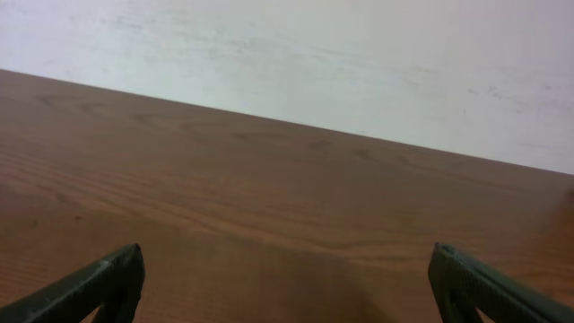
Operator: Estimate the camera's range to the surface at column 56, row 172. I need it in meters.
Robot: Maybe 0.375 m.
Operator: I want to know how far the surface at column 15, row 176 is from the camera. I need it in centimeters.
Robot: Close to 35.8 cm.
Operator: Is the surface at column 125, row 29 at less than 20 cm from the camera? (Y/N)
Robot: N.
